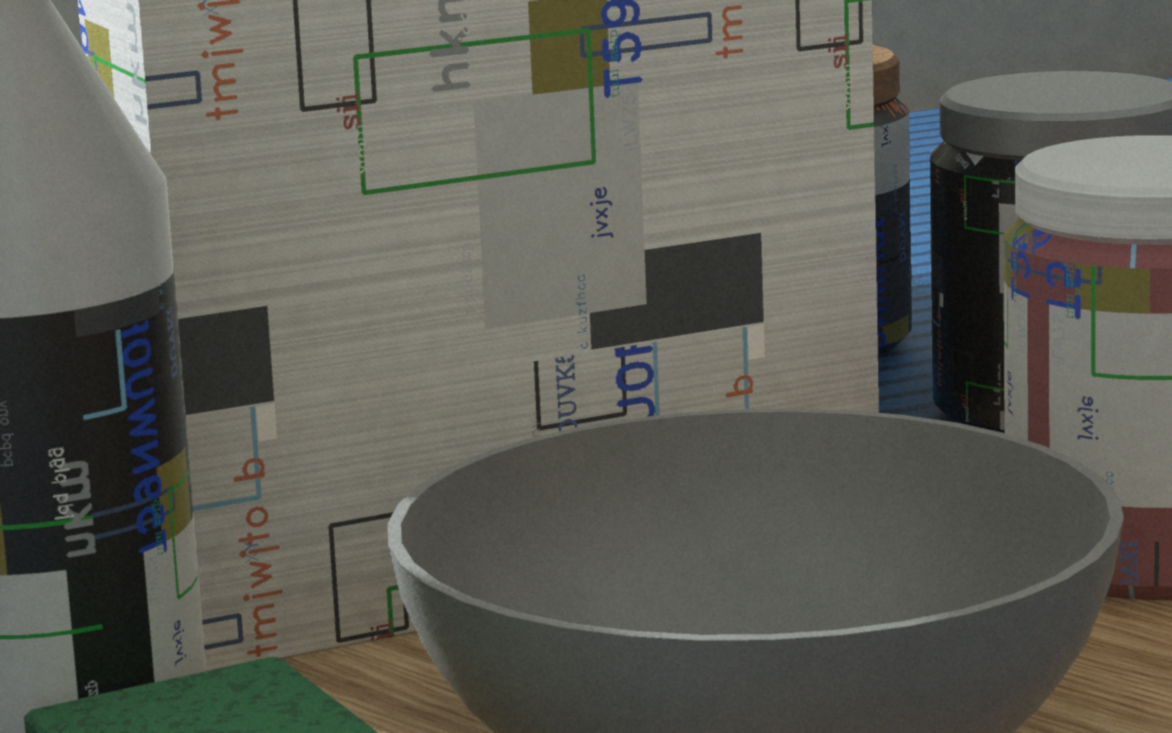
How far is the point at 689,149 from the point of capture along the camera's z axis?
2.645 ft

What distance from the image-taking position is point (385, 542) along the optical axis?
79.4 cm

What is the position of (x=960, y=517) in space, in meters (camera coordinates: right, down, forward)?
(0.093, 0.037, 0.748)

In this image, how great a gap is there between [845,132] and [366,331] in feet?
0.48

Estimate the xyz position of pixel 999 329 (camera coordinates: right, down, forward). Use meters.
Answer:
(0.128, -0.011, 0.934)

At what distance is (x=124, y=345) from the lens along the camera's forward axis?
0.66m

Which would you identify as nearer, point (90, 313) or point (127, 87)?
point (90, 313)

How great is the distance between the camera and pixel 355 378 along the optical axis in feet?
2.56

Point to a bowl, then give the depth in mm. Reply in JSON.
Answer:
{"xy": [757, 566], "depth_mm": 766}

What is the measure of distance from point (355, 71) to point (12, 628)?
17.8cm

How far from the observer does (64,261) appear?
0.65m

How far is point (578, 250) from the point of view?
79.9cm

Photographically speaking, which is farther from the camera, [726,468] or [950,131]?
[950,131]

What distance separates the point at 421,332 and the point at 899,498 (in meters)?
0.13

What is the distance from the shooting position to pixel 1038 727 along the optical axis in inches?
28.48

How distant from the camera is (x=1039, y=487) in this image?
0.73m

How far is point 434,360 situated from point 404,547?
0.389 ft
